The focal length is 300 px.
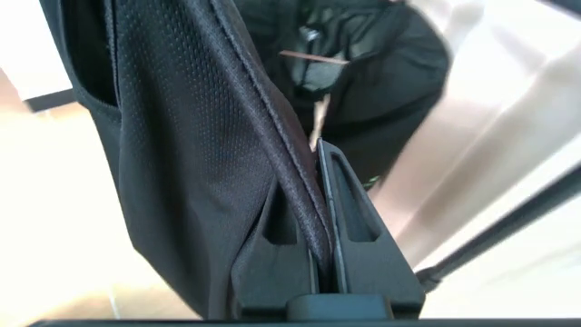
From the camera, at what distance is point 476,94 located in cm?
52.1

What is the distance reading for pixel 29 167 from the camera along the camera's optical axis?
1241 mm

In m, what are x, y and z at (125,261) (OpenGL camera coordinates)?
(-0.604, -0.374, -1.082)

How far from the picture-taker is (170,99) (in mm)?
116

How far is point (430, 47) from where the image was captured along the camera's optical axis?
16.74 inches

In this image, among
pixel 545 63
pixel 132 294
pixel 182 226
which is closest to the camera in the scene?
pixel 182 226

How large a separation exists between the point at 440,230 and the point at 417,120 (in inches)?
15.34

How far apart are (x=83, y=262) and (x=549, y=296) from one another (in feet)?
4.485

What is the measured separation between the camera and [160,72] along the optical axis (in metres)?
0.110

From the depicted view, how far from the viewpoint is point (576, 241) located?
0.492 metres

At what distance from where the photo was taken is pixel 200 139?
123 millimetres

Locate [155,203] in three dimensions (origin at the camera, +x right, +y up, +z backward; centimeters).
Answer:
(-6.8, -2.2, -15.1)

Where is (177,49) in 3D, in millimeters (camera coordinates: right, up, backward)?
(-38, 38, -101)

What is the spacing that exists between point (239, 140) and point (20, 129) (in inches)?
66.17

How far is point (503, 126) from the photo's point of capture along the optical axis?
503mm

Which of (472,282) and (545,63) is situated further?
(472,282)

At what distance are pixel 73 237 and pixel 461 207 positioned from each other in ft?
4.297

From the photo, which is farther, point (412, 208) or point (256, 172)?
point (412, 208)

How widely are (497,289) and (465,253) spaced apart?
47.1cm

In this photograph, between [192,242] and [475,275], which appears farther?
[475,275]

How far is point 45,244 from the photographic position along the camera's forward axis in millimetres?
1086

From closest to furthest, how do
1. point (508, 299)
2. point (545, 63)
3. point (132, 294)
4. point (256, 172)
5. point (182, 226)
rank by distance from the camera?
point (256, 172) → point (182, 226) → point (545, 63) → point (508, 299) → point (132, 294)

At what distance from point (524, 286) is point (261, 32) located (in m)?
0.737
